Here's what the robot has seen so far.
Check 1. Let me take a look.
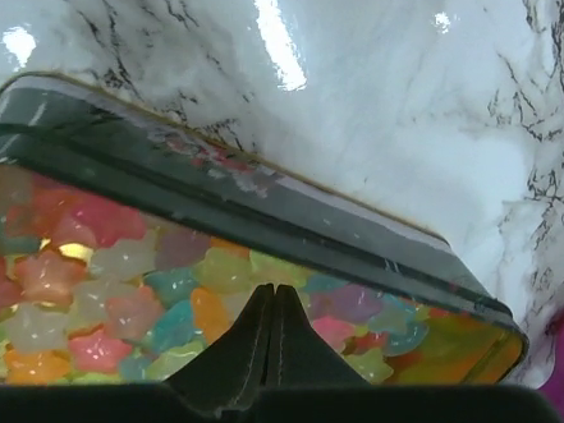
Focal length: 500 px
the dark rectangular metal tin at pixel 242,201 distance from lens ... 4.9 in
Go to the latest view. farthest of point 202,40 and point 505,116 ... point 505,116
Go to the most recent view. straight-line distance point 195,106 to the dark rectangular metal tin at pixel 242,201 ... 1.7 in
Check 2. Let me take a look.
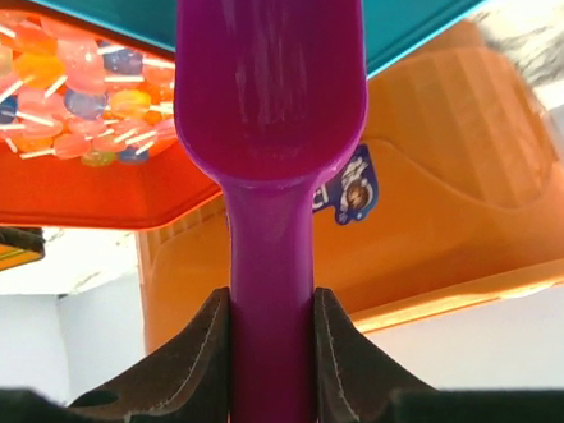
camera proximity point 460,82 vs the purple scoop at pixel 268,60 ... the purple scoop at pixel 268,60
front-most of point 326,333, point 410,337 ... point 326,333
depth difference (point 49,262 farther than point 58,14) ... 17.1 in
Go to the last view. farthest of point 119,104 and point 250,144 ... point 119,104
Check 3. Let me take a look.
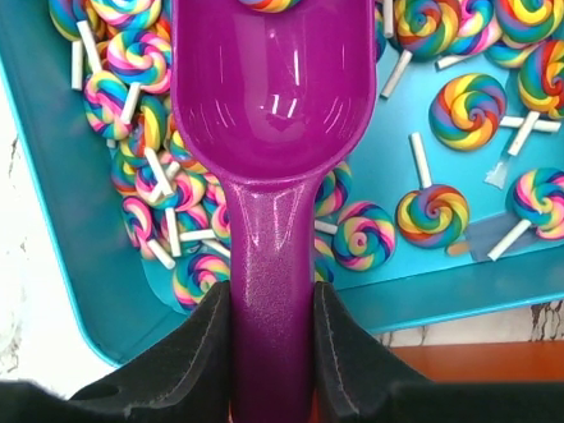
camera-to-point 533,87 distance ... 6.7 in
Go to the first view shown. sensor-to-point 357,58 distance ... 6.1 in
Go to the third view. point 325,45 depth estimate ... 6.3 in
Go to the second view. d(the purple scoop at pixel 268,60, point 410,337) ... 19.0 in
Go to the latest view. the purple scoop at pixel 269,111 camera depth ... 6.4 in
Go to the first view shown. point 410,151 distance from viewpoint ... 6.9 in
